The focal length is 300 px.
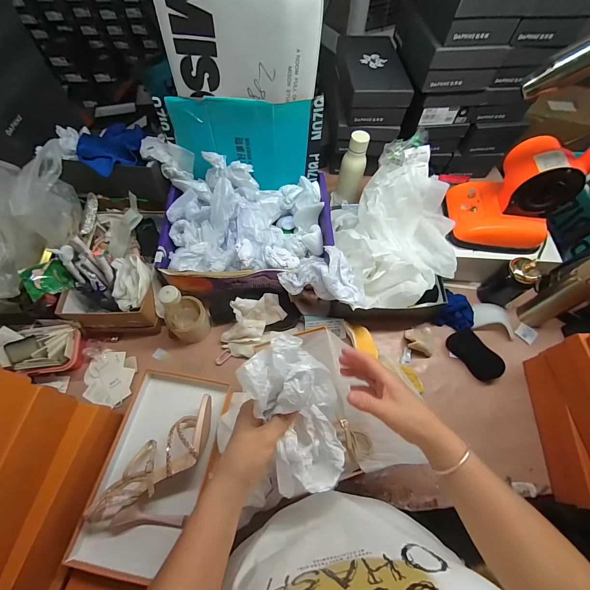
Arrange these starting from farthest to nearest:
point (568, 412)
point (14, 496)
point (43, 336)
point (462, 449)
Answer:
point (43, 336) → point (568, 412) → point (14, 496) → point (462, 449)

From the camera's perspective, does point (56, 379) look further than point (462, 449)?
Yes

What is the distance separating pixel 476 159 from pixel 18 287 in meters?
1.275

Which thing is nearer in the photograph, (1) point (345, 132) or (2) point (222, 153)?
(2) point (222, 153)

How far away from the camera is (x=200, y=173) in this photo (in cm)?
74.7

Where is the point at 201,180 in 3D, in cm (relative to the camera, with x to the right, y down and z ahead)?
(-23.8, -29.2, 75.3)

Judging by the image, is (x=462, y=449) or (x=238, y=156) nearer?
(x=462, y=449)

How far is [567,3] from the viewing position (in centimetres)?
61.7

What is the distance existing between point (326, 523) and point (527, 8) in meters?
1.028

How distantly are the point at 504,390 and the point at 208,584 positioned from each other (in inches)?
27.29

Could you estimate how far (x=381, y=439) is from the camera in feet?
1.770

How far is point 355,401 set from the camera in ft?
1.192

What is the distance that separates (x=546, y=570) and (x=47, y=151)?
1069 millimetres

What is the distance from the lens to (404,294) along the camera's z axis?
676mm

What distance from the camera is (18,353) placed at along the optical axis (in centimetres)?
63.6

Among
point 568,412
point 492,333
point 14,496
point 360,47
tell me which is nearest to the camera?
point 14,496

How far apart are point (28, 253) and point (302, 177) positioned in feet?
2.133

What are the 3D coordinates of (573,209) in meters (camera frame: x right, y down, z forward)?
(0.755, -0.232, 0.804)

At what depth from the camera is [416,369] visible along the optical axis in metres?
0.705

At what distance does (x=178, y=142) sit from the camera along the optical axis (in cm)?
69.7

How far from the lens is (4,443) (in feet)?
1.224

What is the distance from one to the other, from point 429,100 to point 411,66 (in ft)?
0.348

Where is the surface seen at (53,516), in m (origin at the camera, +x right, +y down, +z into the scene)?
(-0.352, 0.322, 0.431)
